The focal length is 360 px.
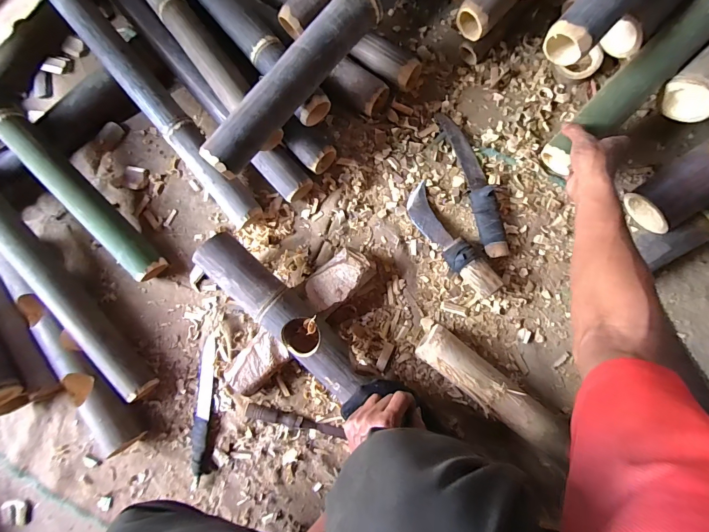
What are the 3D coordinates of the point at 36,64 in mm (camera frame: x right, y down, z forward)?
(-699, -442, 793)

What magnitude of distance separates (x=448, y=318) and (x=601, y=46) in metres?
0.536

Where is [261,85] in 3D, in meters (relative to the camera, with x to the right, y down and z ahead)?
(-0.142, -0.276, 0.552)

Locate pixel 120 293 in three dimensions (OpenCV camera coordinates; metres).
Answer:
(-0.480, 0.057, 0.740)

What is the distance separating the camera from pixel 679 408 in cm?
24.3

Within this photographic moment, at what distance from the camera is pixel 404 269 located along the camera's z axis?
2.220 feet

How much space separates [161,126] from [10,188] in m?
0.388

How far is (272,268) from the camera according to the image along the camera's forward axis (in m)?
0.713

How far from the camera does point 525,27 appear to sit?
0.667 meters

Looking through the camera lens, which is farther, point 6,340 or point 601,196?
point 6,340

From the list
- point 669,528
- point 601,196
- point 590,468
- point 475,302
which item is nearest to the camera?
point 669,528

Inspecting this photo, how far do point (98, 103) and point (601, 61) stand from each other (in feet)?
3.083

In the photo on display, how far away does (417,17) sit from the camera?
27.95 inches

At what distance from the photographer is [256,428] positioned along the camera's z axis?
680mm

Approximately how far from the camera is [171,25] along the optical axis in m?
0.652

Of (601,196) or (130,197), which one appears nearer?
(601,196)

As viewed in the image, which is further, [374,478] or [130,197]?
[130,197]

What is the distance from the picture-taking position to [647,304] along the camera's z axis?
35.4cm

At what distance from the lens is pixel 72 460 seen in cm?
71.1

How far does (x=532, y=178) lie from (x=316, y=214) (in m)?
0.403

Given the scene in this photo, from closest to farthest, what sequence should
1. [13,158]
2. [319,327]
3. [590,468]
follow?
1. [590,468]
2. [319,327]
3. [13,158]

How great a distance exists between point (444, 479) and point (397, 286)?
488mm

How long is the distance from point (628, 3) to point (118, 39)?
83.3 cm
